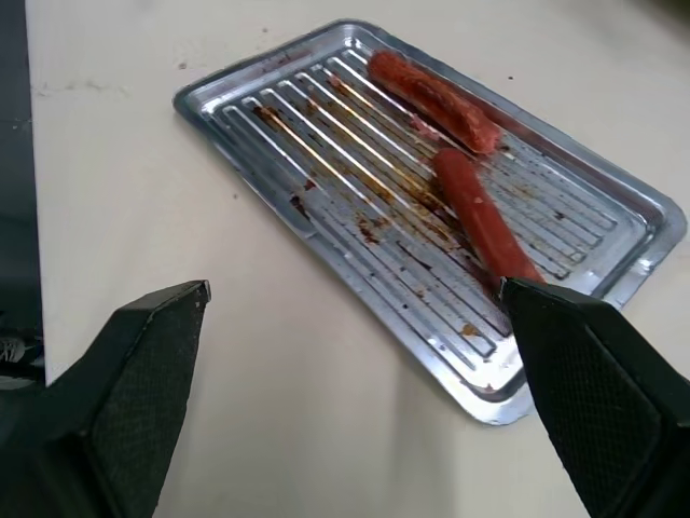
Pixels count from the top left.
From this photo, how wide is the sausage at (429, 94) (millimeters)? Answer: 20 mm
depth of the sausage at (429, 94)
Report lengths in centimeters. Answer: 23.5 cm
